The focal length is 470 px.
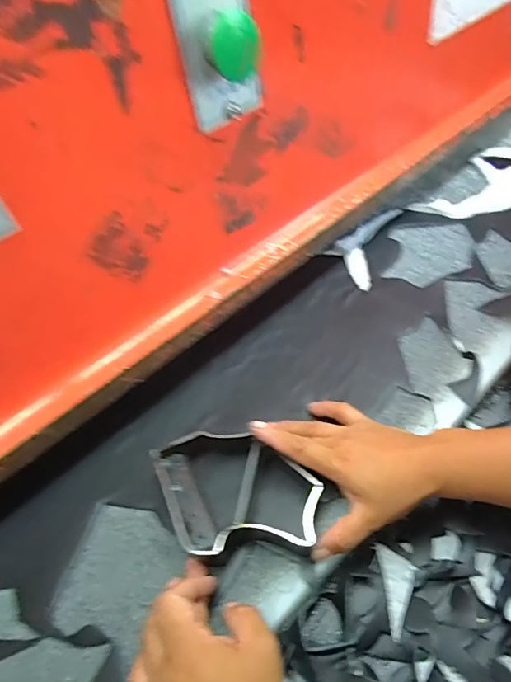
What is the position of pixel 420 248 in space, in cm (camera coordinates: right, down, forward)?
(21.5, -10.9, 59.8)

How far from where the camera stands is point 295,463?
385 millimetres

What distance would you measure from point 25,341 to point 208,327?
0.487 feet

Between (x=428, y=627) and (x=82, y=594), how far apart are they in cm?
27.6

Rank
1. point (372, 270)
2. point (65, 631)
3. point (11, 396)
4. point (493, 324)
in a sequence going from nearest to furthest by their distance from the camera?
1. point (65, 631)
2. point (11, 396)
3. point (493, 324)
4. point (372, 270)

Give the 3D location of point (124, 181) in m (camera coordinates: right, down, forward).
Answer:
(-0.084, -0.104, 0.391)

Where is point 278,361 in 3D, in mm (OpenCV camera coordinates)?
(30, 28, 495)

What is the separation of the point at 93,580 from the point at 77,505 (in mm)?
69

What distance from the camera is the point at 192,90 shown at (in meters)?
0.393

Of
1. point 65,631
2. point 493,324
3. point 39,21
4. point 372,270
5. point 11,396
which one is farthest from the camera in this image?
point 372,270

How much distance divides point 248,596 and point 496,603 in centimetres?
19.9

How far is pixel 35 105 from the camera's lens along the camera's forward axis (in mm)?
333

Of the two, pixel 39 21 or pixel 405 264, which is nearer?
pixel 39 21

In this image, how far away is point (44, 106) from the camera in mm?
337

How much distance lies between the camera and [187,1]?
1.180 ft

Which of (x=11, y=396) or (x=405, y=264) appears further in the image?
(x=405, y=264)

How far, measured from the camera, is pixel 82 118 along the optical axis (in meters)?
0.355

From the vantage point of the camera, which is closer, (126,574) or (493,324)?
(126,574)

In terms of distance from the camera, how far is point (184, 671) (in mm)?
275

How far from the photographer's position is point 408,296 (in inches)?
21.38

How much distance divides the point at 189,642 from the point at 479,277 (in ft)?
1.604

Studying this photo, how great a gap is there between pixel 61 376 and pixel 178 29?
260mm

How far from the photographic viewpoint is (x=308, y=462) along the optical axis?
374 millimetres
